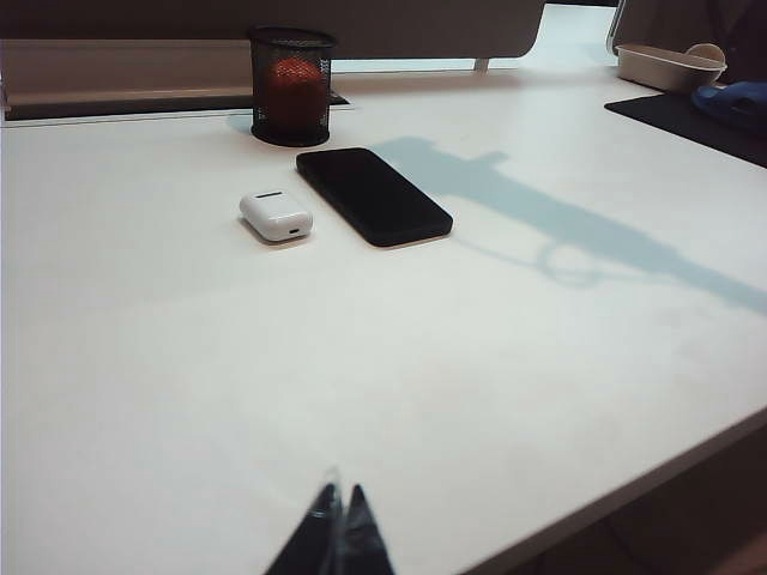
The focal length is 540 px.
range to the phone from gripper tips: 14 in.
